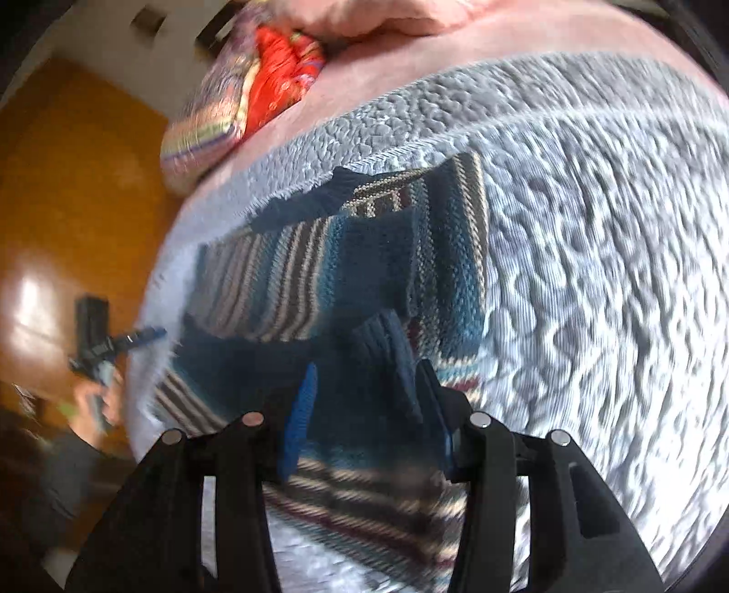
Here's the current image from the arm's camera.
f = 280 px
Operator: what is the distance from camera to point x=293, y=133 minus the distance to point x=460, y=267
I need it in millimetres.
Robot: 303 mm farther.
Operator: I want to know how far point x=443, y=452 is from the camera. I need it in millimetres.
Robot: Point x=443, y=452 sits about 70 mm away.
Operator: Relative to the camera, is point x=279, y=137 nearer than point x=324, y=391? (Y/N)
Robot: N
Operator: how far between point x=324, y=391 and point x=154, y=176
I need it in millimetres.
Robot: About 2233 mm, straight-line.
Operator: What is the distance between the camera and point x=154, y=176, in millimetres?
Robot: Close to 1480 mm.
Operator: Point x=459, y=126 is how far from the camera, in millimetres?
Robot: I'd estimate 238 mm.
